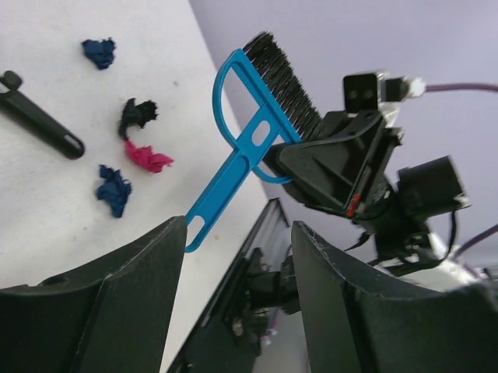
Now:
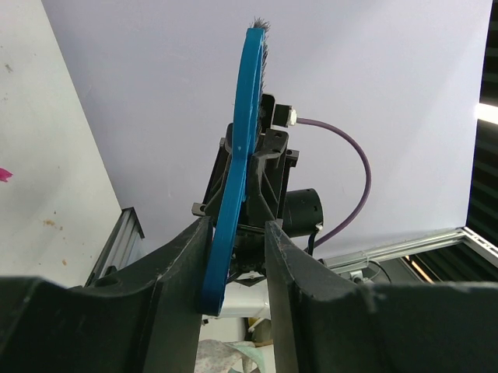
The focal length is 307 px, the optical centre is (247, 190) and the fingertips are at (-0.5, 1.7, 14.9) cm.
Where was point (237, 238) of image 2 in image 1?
[366, 223]
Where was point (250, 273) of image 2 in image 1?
[394, 260]
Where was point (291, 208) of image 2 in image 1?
[417, 183]
